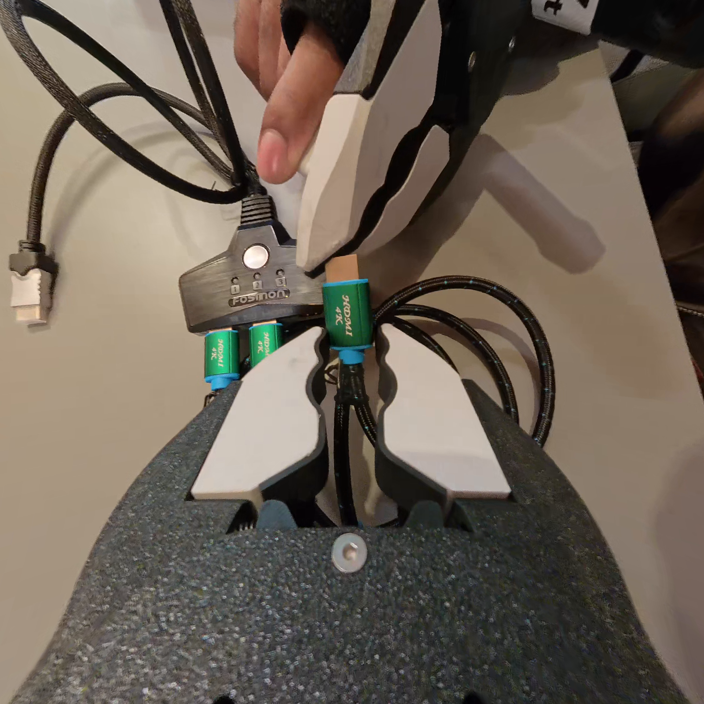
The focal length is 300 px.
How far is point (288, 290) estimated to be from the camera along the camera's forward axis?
161 millimetres

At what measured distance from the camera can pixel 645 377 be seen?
168 mm

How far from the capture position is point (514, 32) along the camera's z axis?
0.430 ft

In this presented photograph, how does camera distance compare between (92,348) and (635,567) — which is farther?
(92,348)

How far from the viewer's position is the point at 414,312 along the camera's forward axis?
0.16 meters

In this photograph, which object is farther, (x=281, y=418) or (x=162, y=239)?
(x=162, y=239)

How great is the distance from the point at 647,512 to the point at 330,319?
0.627 ft

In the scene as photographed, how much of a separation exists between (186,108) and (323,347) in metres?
0.23

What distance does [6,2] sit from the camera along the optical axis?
0.12 metres

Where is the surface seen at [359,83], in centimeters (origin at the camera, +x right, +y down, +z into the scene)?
(0.2, -8.1, 9.0)

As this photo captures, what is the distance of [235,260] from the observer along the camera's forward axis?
6.60 inches

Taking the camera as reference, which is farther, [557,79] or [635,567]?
[557,79]

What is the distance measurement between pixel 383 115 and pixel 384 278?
0.10 meters

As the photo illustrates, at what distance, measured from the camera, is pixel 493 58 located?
12.7 centimetres

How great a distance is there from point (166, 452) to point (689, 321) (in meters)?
0.35

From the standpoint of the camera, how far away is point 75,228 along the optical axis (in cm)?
22.0

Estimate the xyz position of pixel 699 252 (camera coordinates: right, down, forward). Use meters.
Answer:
(0.208, -0.060, 0.177)

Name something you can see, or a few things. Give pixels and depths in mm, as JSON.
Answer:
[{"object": "black switch box", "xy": [244, 289], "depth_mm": 164}, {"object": "loose silver-and-black plug", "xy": [28, 289], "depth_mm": 198}, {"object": "green plug", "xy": [345, 314], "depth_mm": 117}, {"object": "bench", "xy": [114, 381], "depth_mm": 190}]
